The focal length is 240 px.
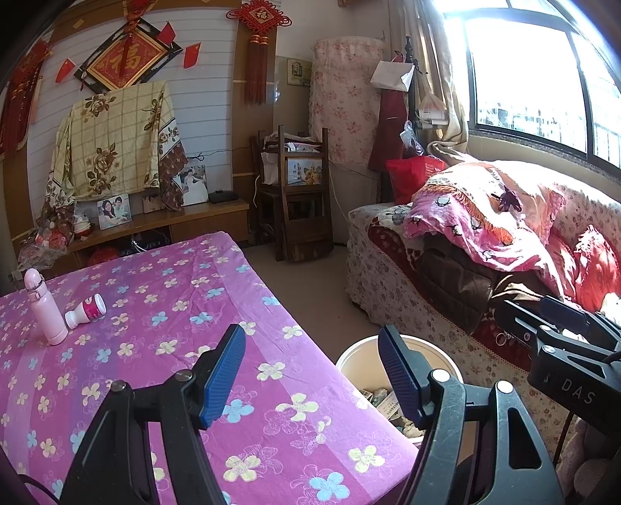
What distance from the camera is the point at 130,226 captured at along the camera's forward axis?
3.854 ft

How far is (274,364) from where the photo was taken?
0.328 meters

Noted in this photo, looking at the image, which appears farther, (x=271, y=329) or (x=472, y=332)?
(x=472, y=332)

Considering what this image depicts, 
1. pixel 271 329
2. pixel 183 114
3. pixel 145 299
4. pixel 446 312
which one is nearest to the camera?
pixel 271 329

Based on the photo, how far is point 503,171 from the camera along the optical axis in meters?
0.746

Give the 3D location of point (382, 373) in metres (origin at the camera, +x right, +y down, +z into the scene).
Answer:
(0.179, 0.262, 0.528)

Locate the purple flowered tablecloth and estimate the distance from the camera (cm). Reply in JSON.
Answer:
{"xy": [186, 295], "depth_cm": 47.8}

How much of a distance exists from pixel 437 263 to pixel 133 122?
5.950 ft

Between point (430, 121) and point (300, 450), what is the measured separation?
1682 millimetres

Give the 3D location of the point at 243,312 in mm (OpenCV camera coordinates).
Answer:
(-126, 87, 435)

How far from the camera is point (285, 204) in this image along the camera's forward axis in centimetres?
146.0

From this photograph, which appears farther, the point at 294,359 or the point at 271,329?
the point at 271,329

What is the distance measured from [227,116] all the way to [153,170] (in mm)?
707

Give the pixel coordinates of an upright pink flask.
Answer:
(45, 309)

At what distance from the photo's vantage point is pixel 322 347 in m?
0.945

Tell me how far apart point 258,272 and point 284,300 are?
0.362m

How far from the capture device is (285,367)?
0.323m

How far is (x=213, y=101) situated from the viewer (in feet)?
4.418

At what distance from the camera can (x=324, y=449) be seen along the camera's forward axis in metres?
0.209
